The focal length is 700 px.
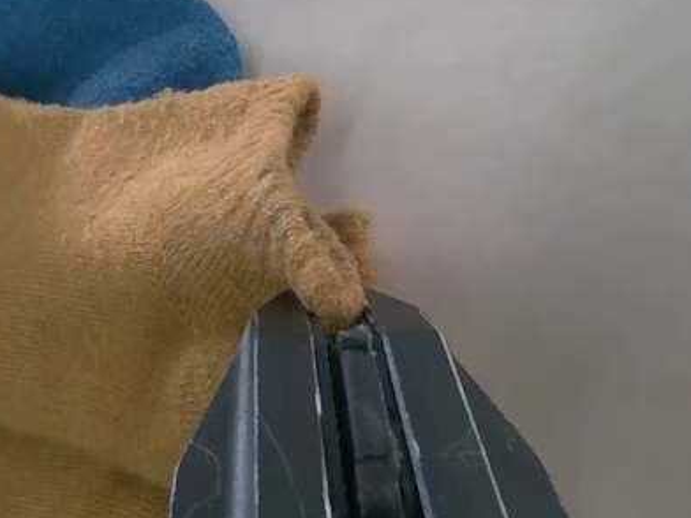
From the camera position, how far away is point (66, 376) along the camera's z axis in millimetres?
117

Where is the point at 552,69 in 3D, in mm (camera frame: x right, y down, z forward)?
(47, -44, 165)

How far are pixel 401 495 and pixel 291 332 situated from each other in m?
0.023

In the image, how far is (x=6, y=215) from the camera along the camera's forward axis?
0.129 m

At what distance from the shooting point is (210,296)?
4.07 inches

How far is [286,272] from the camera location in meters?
0.091

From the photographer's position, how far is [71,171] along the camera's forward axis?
0.428ft

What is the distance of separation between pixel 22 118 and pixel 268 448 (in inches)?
4.24

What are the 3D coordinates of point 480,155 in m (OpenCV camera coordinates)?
(0.030, -0.023, 0.160)

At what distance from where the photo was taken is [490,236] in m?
0.150

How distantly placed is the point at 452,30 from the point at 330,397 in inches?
5.15

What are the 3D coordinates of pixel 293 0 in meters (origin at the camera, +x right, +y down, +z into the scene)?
(-0.015, -0.075, 0.199)

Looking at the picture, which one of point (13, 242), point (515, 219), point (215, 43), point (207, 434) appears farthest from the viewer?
point (215, 43)

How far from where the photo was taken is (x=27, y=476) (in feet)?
0.411

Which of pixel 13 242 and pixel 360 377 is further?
pixel 13 242

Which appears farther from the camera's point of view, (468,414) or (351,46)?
(351,46)

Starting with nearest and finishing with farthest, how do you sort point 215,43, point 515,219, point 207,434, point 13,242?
point 207,434 → point 13,242 → point 515,219 → point 215,43

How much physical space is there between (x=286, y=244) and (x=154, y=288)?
0.028 m

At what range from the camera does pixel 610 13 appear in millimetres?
168

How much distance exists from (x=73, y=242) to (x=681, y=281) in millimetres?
112

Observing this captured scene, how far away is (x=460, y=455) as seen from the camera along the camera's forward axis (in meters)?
0.065

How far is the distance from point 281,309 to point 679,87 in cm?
11.3

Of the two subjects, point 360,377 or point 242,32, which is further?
point 242,32
